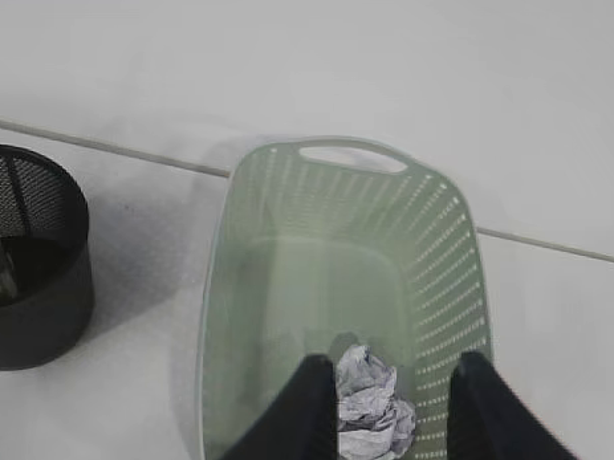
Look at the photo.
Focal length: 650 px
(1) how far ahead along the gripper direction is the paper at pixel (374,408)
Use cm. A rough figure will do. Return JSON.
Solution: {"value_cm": 19}
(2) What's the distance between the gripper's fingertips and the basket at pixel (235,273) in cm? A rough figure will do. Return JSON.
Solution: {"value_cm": 32}
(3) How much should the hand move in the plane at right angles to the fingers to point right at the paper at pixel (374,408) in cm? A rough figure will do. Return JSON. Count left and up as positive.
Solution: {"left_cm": 1, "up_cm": -16}
